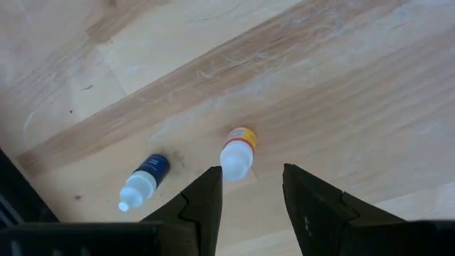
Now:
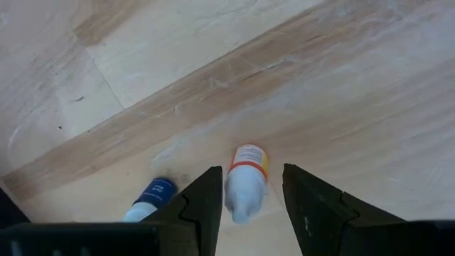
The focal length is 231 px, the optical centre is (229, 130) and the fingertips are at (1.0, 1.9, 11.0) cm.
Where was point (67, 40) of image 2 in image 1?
[80, 38]
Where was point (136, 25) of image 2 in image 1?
[139, 26]
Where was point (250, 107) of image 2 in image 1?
[230, 93]
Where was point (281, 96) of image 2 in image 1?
[254, 85]
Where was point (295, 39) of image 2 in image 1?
[263, 40]
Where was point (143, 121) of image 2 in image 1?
[143, 106]
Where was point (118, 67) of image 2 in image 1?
[122, 61]
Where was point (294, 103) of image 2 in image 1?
[265, 91]
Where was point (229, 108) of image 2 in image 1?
[213, 95]
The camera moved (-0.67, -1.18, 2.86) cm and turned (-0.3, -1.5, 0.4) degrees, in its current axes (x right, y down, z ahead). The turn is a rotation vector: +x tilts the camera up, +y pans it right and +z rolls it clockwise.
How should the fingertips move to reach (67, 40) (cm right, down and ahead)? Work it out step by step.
In image 1: (80, 38)
Lens distortion: small
Corrected for the turn = (80, 38) rotated by (0.3, 1.5, -0.4) degrees = (87, 39)
Disparity in x = 87 - 67 = 20 px
Pixels from centre = 87 - 229 = -142 px
Depth = (focal length · move right - pixels from centre · move ahead) / disparity = (231 · (-0.67) - (-142) · 2.86) / 20 = (-154.77 - (-406.12)) / 20 = 251.35 / 20 = 12.6 cm
Right of the camera ≈ -9.0 cm
Down from the camera ≈ -5.0 cm
Offset = (right, down, depth) - fingertips = (-9.0, -5.0, 12.6) - (1.0, 1.9, 11.0) = (-10.0, -6.9, 1.6) cm
Between the fingers? no
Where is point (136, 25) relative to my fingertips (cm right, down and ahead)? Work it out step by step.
In image 1: (139, 26)
Lens distortion: small
Corrected for the turn = (139, 26) rotated by (0.3, 1.5, -0.4) degrees = (145, 26)
Disparity in x = 145 - 136 = 9 px, too small to triangulate
Depth ≈ 11.3 cm
Right of the camera = (x - centre x) · depth / focal length = (136 - 229) · 11.3 / 231 = -4.5 cm
Down from the camera = (y - centre y) · depth / focal length = (25 - 130) · 11.3 / 231 = -5.1 cm
Offset = (right, down, depth) - fingertips = (-4.5, -5.1, 11.3) - (1.0, 1.9, 11.0) = (-5.5, -7.0, 0.3) cm
Between the fingers? no
